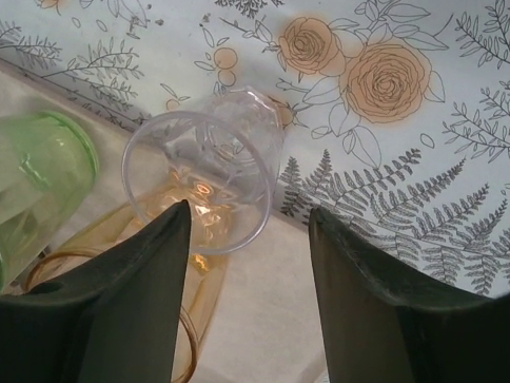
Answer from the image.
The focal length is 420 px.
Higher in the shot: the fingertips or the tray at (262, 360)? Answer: The fingertips are higher in the shot.
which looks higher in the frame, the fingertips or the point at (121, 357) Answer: In the frame, the fingertips appear higher than the point at (121, 357).
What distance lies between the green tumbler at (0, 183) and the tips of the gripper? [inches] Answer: Distance is 4.6in.
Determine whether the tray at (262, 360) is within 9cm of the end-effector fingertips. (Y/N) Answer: N
